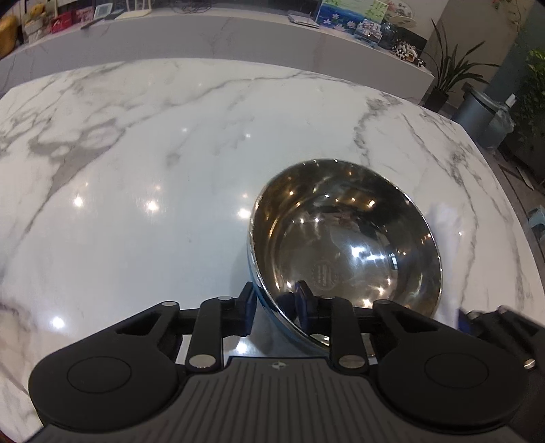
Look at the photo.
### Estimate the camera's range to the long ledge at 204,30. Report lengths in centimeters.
About 95.0 cm.

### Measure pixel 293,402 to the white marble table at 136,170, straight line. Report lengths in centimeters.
It's about 23.8 cm.

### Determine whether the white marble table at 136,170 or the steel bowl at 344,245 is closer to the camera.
The steel bowl is closest.

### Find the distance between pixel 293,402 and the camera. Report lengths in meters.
The depth is 0.046 m.

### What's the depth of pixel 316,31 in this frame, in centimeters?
Maybe 100.0 cm.

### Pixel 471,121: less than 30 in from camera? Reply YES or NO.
NO

